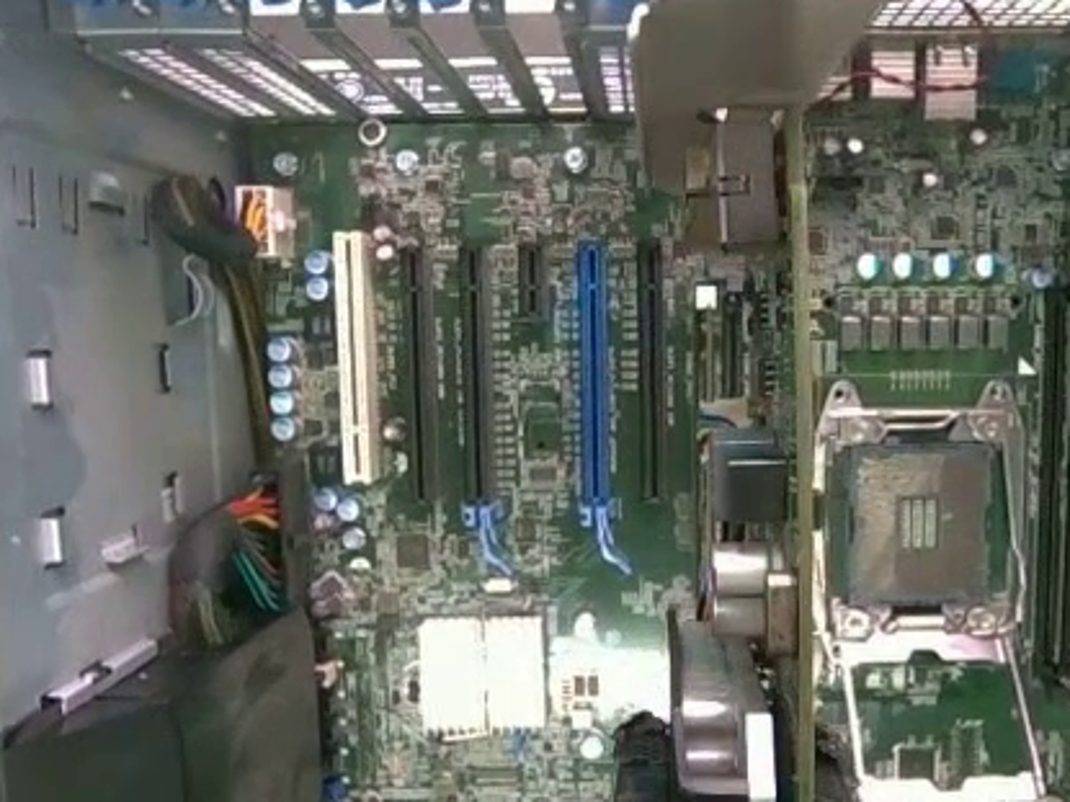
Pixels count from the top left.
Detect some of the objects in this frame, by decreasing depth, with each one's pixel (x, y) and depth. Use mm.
- black RAM slot: [1050, 643], 370 mm
- CPU processor: [914, 524], 365 mm
- black RAM slot: [475, 385], 358 mm
- black RAM slot: [418, 346], 356 mm
- black RAM slot: [651, 274], 352 mm
- black RAM slot: [733, 308], 352 mm
- black RAM slot: [532, 272], 352 mm
- blue PCIe slot: [591, 261], 352 mm
- white PCI slot: [359, 413], 348 mm

